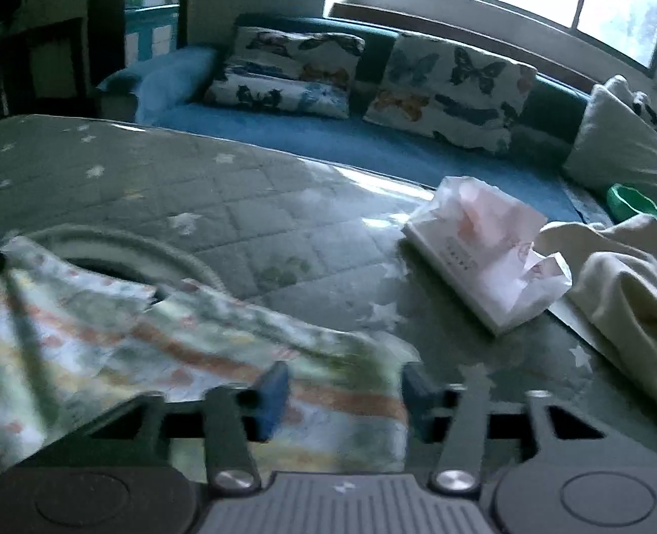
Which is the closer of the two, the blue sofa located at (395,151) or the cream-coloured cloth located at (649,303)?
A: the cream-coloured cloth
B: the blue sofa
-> A
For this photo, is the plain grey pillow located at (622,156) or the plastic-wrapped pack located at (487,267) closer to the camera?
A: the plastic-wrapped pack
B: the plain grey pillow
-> A
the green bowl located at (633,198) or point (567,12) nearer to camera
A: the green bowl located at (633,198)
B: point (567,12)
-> A
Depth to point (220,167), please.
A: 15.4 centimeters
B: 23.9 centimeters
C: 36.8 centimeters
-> C
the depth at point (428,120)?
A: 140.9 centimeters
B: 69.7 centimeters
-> A
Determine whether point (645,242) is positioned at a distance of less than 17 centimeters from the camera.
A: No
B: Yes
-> A
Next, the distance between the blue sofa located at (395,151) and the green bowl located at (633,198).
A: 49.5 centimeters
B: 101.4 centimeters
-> B
